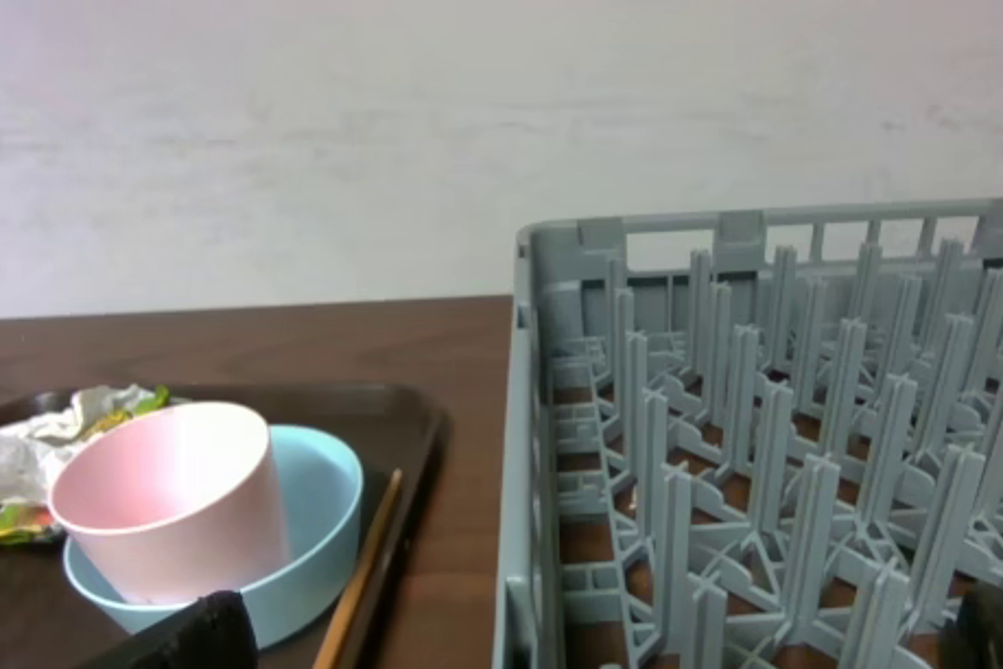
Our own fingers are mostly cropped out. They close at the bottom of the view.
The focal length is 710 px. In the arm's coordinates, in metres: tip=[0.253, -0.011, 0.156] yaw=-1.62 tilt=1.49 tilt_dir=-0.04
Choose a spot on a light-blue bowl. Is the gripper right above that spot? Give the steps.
Light-blue bowl: at (291, 597)
Spot straight below the gripper: below the picture
Gap right in the picture: about -0.124 m
Gap up in the picture: about 0.135 m
Picture right, in the arm's axes = (cos(yaw), sin(yaw)) = (cos(-1.62), sin(-1.62)) = (-0.049, -0.999)
Picture up, in the arm's axes = (-sin(yaw), cos(yaw)) = (0.999, -0.049)
Move = gap right * picture right + gap up * picture up = -0.124 * (-0.049, -0.999) + 0.135 * (0.999, -0.049) = (0.141, 0.117) m
Target = tip + move = (0.253, -0.011) + (0.141, 0.117) = (0.394, 0.106) m
Length of the move = sqrt(0.141^2 + 0.117^2) = 0.183 m
Lined up (within 0.02 m)? 0.183 >= 0.02, so no
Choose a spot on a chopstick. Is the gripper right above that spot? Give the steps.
Chopstick: at (324, 667)
Spot straight below the gripper: below the picture
Gap right in the picture: about -0.111 m
Gap up in the picture: about 0.119 m
Picture right, in the arm's axes = (cos(yaw), sin(yaw)) = (cos(-1.62), sin(-1.62)) = (-0.049, -0.999)
Picture up, in the arm's axes = (-sin(yaw), cos(yaw)) = (0.999, -0.049)
Move = gap right * picture right + gap up * picture up = -0.111 * (-0.049, -0.999) + 0.119 * (0.999, -0.049) = (0.124, 0.105) m
Target = tip + move = (0.253, -0.011) + (0.124, 0.105) = (0.377, 0.094) m
Length of the move = sqrt(0.124^2 + 0.105^2) = 0.162 m
Lined up (within 0.02 m)? 0.162 >= 0.02, so no
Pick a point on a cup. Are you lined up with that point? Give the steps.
Cup: at (164, 495)
Spot straight below the gripper: below the picture
Gap right in the picture: about -0.181 m
Gap up in the picture: about 0.165 m
Picture right, in the arm's axes = (cos(yaw), sin(yaw)) = (cos(-1.62), sin(-1.62)) = (-0.049, -0.999)
Picture up, in the arm's axes = (-sin(yaw), cos(yaw)) = (0.999, -0.049)
Move = gap right * picture right + gap up * picture up = -0.181 * (-0.049, -0.999) + 0.165 * (0.999, -0.049) = (0.174, 0.173) m
Target = tip + move = (0.253, -0.011) + (0.174, 0.173) = (0.427, 0.162) m
Length of the move = sqrt(0.174^2 + 0.173^2) = 0.245 m
Lined up (within 0.02 m)? 0.245 >= 0.02, so no
